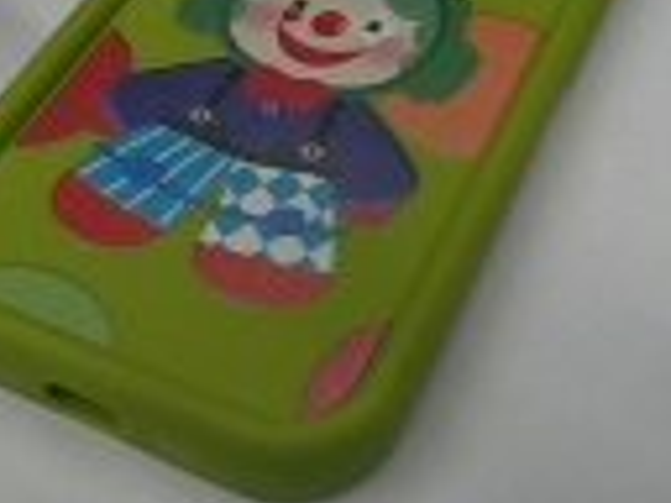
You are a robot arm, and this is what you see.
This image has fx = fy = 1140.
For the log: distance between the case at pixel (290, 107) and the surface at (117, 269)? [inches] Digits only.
1.5

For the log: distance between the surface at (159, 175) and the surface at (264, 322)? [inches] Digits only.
1.2

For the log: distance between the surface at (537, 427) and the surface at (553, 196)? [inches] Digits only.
1.6

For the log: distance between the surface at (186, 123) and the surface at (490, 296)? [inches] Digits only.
2.0

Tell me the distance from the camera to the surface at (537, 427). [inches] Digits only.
5.9

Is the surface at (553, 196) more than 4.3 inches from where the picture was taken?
yes

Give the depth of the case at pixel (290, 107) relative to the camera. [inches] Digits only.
6.7

